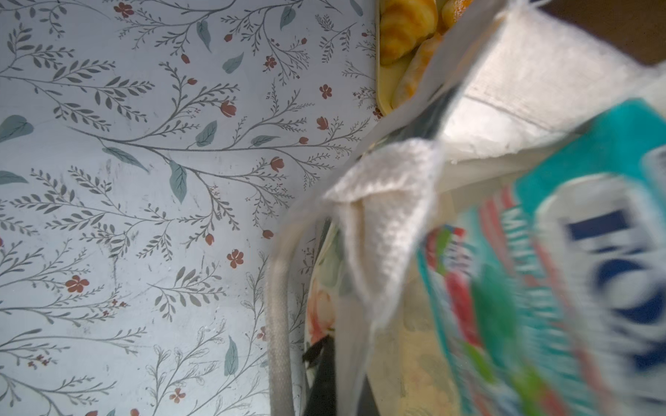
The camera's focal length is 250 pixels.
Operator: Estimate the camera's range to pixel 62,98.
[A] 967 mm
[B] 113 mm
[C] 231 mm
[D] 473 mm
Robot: C
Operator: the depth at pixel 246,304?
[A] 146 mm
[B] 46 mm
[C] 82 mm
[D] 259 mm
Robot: D
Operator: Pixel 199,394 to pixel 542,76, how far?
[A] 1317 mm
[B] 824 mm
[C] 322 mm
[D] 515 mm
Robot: C
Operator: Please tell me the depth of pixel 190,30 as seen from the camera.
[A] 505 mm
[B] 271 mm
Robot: B
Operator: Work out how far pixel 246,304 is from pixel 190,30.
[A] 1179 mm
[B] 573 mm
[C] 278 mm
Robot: C
